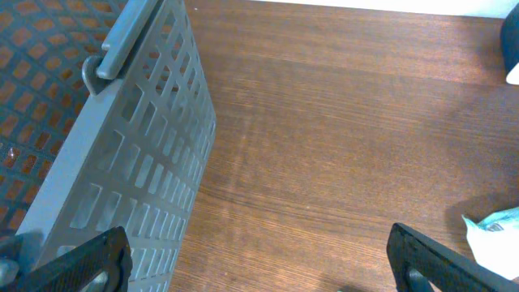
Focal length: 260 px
### hmm, the grey plastic basket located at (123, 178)... left of my hand or right?
left

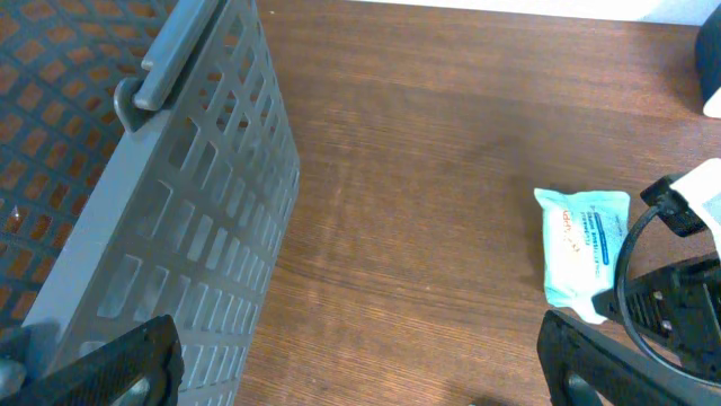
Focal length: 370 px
### hmm, the grey plastic basket located at (169, 249)... left of my hand or right?
left

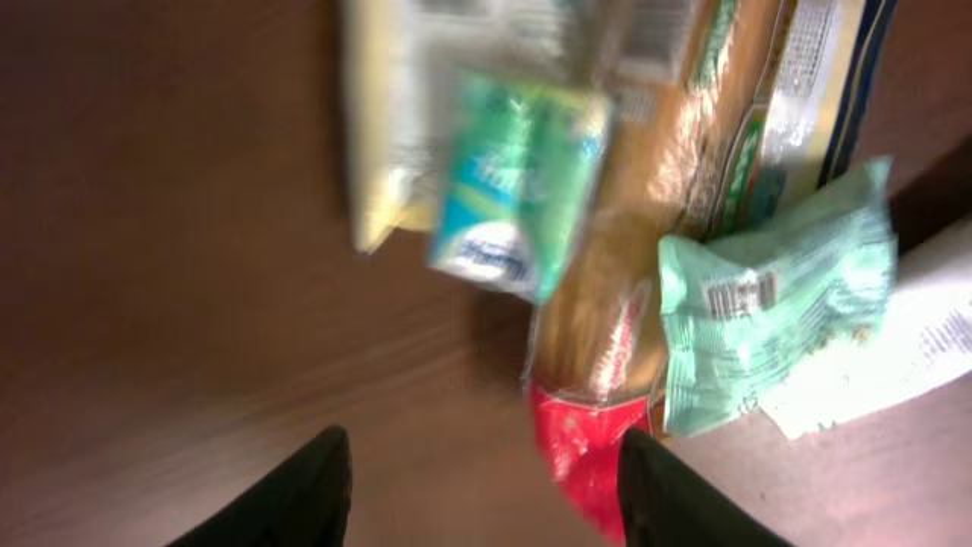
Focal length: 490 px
### hmm, the green packet located at (775, 289)... left of my hand or right?
right

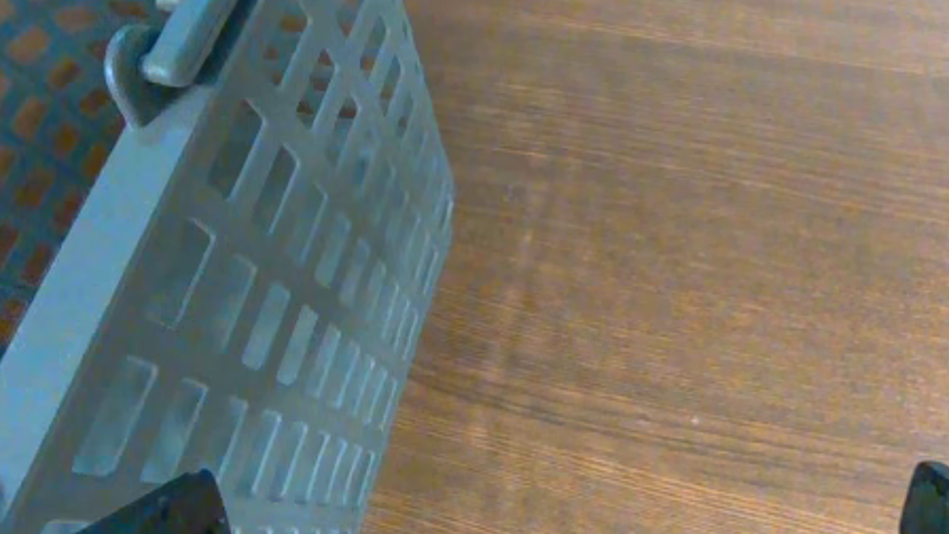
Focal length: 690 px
### hmm, the grey plastic basket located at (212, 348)... left of my hand or right?
left

